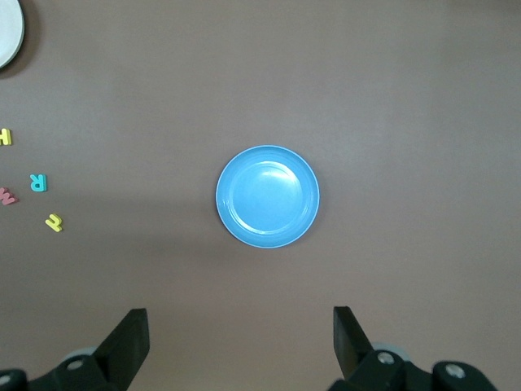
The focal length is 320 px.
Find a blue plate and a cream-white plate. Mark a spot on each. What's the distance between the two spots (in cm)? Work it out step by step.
Blue plate: pixel (266, 195), depth ≈ 62.0 cm
Cream-white plate: pixel (13, 18), depth ≈ 59.0 cm
Offset across the image ≈ 58.1 cm
Depth offset = 62.0 - 59.0 = 3.0 cm
Total distance = sqrt(offset across the image^2 + depth offset^2) = sqrt(58.1^2 + 3.0^2) = 58.2 cm
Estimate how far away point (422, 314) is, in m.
0.639
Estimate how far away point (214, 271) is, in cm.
64.0
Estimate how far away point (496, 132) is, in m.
0.605
